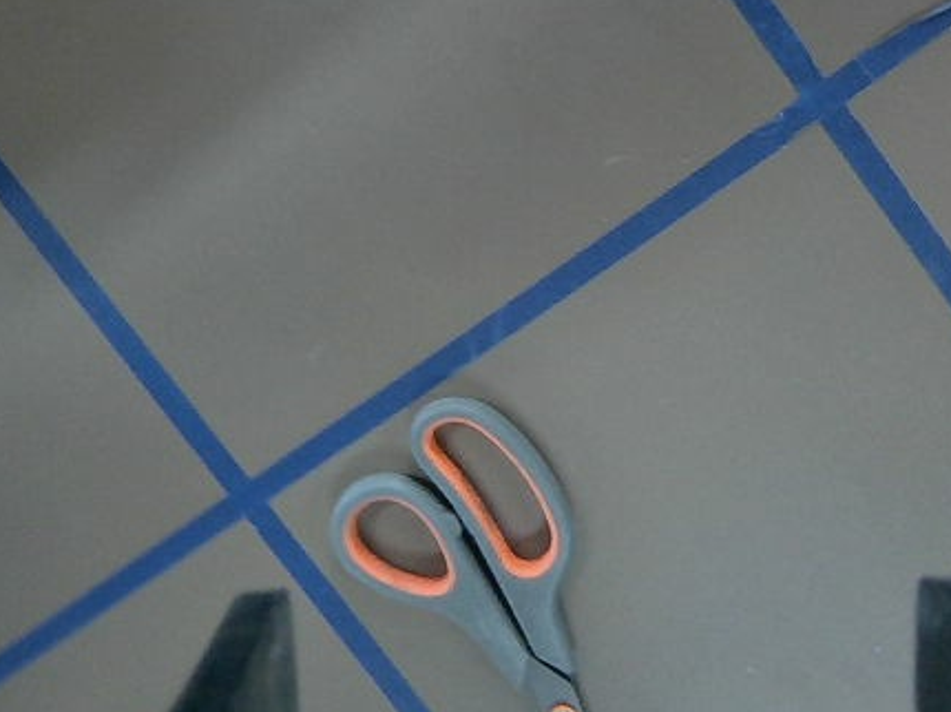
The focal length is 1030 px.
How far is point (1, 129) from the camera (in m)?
0.351
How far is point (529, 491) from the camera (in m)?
0.354
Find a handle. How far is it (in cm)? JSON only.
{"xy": [529, 580], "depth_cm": 34.9}
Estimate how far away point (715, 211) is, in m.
0.333
